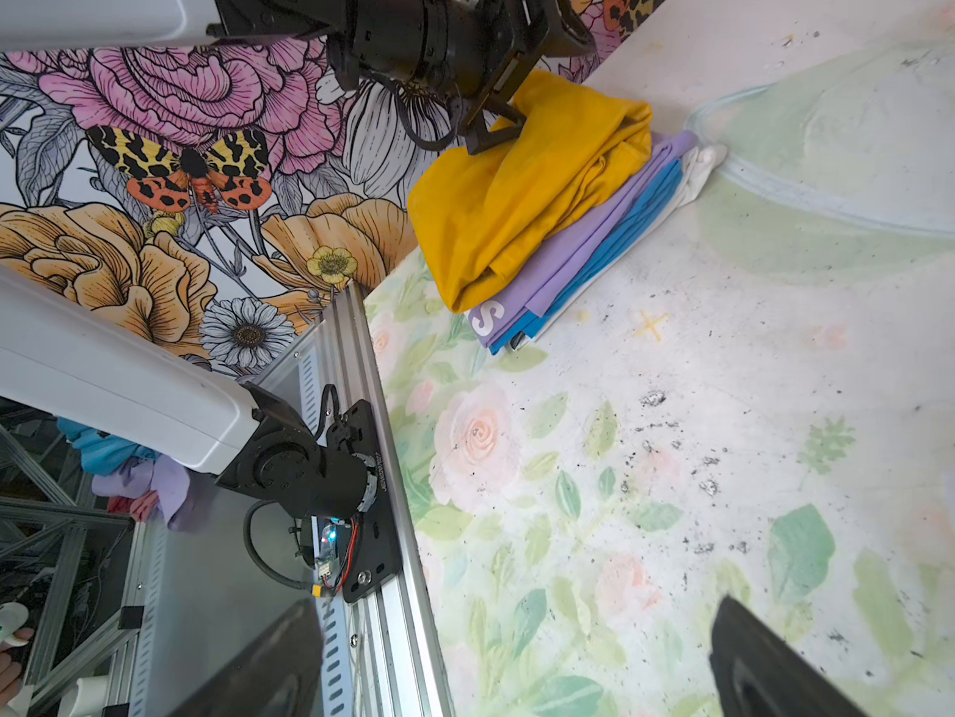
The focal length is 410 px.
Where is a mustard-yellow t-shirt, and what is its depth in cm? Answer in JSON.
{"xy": [512, 189], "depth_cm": 35.4}
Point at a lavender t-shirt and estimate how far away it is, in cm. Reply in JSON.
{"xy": [573, 253], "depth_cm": 34.1}
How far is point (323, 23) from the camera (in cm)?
24.9
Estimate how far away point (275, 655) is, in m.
0.07
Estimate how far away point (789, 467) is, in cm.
24.8
